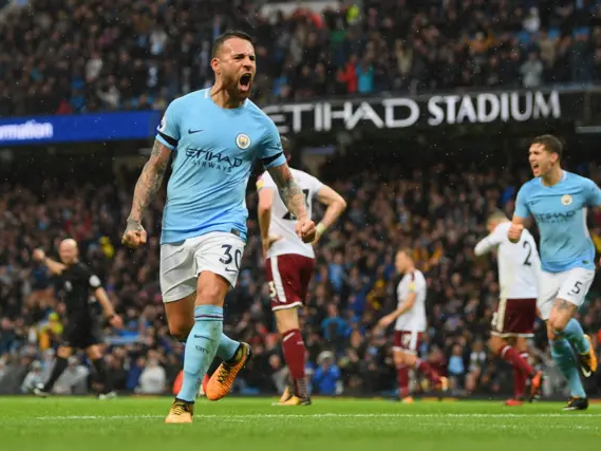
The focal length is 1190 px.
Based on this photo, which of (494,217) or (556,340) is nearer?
(556,340)

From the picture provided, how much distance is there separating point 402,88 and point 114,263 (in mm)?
7543

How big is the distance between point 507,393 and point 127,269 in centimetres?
1046

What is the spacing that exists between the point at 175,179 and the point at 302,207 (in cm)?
88

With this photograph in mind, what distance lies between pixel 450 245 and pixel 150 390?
630 centimetres

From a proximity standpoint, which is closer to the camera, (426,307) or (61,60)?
(426,307)

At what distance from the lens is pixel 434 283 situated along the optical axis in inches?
858

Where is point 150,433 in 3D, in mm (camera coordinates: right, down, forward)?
(-744, 1032, 5918)

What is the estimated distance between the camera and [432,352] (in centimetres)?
1965

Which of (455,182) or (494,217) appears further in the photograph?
(455,182)

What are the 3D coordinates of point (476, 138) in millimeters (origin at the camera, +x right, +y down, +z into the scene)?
(3834, -1883, 25904)

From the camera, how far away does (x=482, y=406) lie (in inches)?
500

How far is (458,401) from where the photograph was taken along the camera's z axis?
1526 centimetres

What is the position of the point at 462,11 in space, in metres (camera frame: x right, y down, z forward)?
(3.46, -4.60, 25.55)

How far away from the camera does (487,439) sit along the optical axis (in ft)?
19.3

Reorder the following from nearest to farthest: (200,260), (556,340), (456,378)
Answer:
1. (200,260)
2. (556,340)
3. (456,378)

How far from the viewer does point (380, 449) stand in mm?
5096

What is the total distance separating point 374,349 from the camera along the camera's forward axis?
2010cm

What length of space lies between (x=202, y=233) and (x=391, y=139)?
19.5 metres

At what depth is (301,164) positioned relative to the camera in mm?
28500

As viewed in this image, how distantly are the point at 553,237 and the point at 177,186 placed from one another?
4.73 meters

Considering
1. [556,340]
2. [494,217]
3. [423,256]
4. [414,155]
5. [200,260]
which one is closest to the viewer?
[200,260]

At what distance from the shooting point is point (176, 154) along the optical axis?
750 cm
